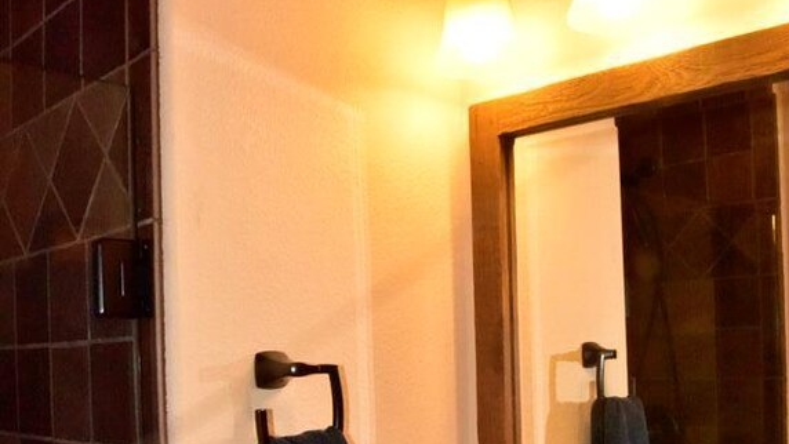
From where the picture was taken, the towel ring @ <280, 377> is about 1.39 m away.
